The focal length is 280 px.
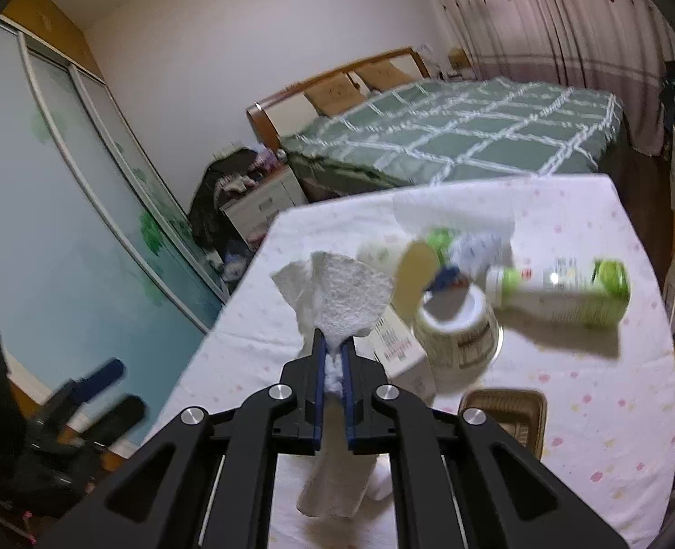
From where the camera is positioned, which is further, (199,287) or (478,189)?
(199,287)

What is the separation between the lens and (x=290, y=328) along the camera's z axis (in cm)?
35.7

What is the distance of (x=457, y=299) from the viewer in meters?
0.225

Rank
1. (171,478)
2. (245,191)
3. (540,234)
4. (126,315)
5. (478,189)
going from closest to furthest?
(171,478) < (540,234) < (478,189) < (126,315) < (245,191)

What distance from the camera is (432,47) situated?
7.591ft

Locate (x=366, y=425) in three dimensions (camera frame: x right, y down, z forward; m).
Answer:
(0.008, 0.042, 0.069)

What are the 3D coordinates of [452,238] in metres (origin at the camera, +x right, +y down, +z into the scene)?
(0.127, -0.039, 0.288)

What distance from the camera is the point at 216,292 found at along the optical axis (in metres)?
1.737

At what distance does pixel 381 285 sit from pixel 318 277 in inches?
1.14

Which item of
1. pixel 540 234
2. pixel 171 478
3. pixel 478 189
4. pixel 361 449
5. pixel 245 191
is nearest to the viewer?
pixel 171 478

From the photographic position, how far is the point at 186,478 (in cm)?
4.2

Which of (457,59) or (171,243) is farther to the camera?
(457,59)

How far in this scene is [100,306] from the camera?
49.2 centimetres

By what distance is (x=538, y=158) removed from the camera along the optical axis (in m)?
0.668

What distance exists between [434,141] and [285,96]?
1.521m

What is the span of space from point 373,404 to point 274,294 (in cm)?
36.5

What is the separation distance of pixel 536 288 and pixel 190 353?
3.112 ft

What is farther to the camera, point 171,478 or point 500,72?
point 500,72

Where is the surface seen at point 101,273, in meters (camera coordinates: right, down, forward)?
(-0.636, 0.002, 0.553)

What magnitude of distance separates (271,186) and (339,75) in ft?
4.020

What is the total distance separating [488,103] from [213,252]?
7.162ft

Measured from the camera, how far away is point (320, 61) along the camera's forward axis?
199.0cm

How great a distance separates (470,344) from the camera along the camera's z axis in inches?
8.08
